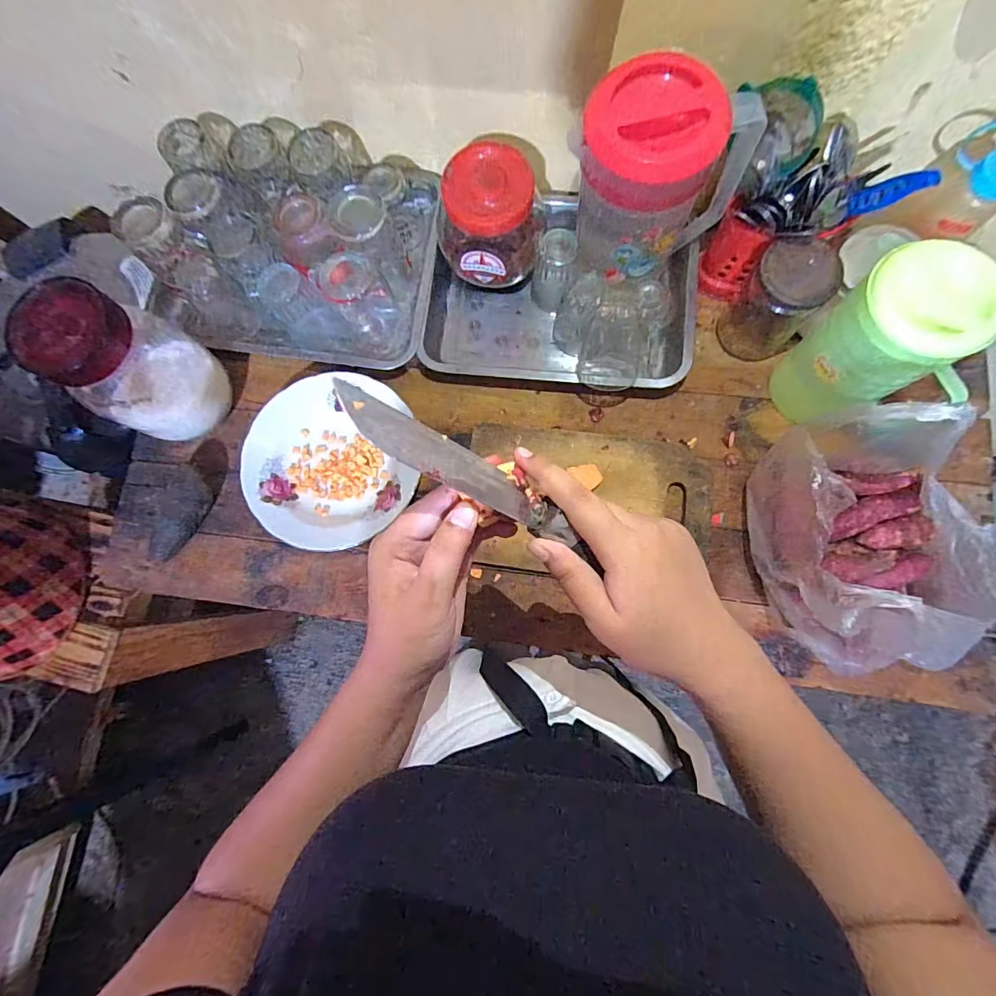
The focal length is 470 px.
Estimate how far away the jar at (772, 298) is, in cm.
54.1
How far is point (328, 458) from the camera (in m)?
0.573
